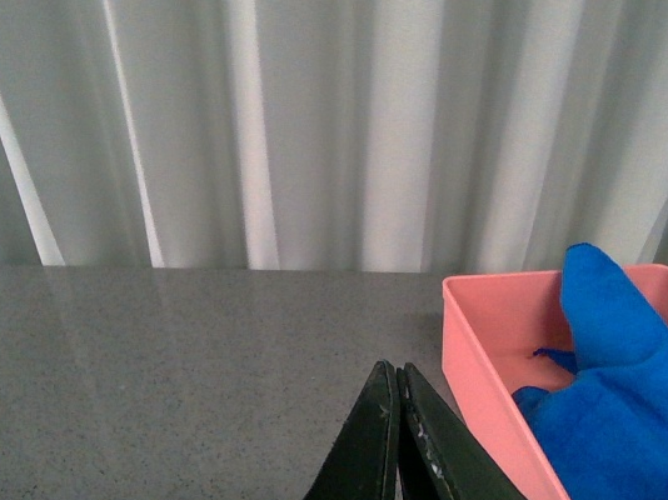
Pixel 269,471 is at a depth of 15.9 inches.
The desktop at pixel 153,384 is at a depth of 19.6 inches.
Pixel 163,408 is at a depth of 18.5 inches.
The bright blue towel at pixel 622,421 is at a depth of 14.1 inches.
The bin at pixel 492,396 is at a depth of 13.9 inches.
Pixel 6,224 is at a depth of 27.9 inches.
